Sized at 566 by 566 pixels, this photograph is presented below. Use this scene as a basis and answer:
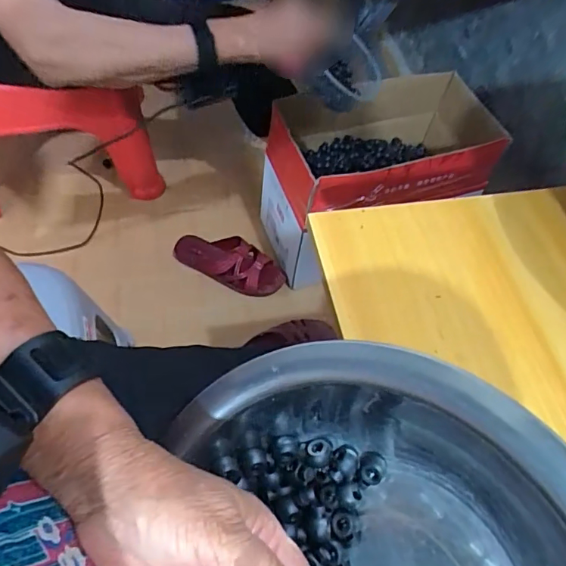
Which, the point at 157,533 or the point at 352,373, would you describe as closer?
the point at 157,533

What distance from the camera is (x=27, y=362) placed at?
0.241 meters

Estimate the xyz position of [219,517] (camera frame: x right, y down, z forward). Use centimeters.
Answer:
(-3.1, 11.4, 22.9)

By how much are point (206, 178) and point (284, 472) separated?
91.3 centimetres

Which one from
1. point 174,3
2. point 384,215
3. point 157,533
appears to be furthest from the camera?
point 174,3

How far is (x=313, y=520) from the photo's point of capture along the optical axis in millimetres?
304

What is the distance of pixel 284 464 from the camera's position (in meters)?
0.324

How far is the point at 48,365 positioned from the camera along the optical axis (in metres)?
0.241

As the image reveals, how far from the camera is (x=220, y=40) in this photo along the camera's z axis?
57.2cm

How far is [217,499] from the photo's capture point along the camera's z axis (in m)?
0.234

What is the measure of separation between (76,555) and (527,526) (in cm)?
23.4

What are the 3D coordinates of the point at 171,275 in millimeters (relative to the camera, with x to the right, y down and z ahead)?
(-227, -16, 960)

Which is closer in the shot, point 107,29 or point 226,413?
point 226,413

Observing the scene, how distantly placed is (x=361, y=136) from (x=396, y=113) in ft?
0.282

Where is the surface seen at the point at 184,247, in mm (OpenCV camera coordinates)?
(-207, -74, 987)

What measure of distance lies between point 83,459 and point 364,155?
0.817m

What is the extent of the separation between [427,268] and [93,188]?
92.7 centimetres

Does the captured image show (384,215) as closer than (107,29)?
Yes

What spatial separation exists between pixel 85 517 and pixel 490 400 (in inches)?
8.01

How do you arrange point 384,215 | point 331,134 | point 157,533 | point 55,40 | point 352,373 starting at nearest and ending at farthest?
point 157,533, point 352,373, point 384,215, point 55,40, point 331,134

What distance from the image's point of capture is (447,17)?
48.84 inches

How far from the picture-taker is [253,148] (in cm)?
119.9

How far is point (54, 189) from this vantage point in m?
1.111
